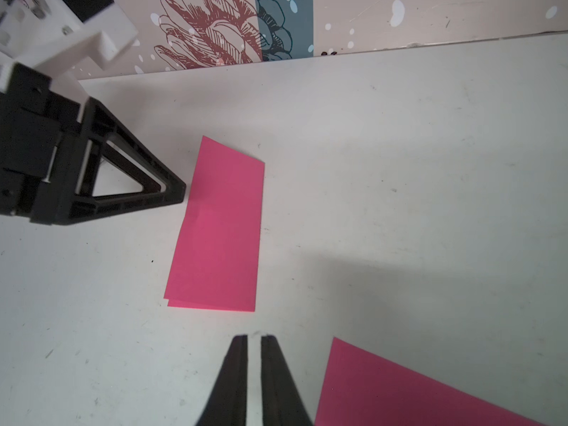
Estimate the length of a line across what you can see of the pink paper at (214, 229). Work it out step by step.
Actual size ≈ 14.5 cm
Opposite edges: (209, 308), (221, 144)
Size in the image = √((221 - 209)² + (308 - 144)²) = 164 px
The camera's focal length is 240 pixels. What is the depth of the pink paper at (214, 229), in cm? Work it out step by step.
Depth = focal length × actual size / size in the image = 240 × 14.5 / 164 = 21.2 cm
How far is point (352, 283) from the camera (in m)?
0.181
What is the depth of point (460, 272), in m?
0.169
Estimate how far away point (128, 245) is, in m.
0.253
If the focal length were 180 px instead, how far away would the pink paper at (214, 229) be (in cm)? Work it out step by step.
Depth = focal length × actual size / size in the image = 180 × 14.5 / 164 = 15.9 cm
